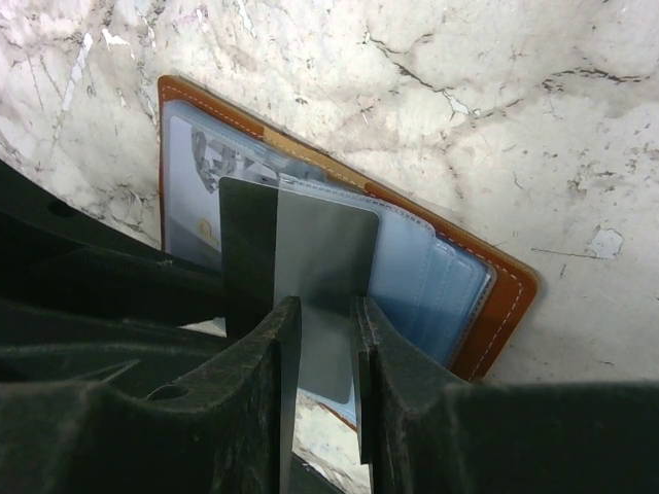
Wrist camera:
[request] The point at (x=545, y=24) is how far from the point at (x=60, y=359)?
A: 159 mm
B: 248 mm
[reply] A
[request] Need the camera-distance difference: the point at (x=389, y=162) minus the point at (x=545, y=24).
A: 166 mm
B: 18 mm
C: 79 mm
D: 38 mm
[reply] D
[request] which one is more distant the point at (x=452, y=252) or the point at (x=27, y=67)
A: the point at (x=27, y=67)
B: the point at (x=452, y=252)
[reply] A
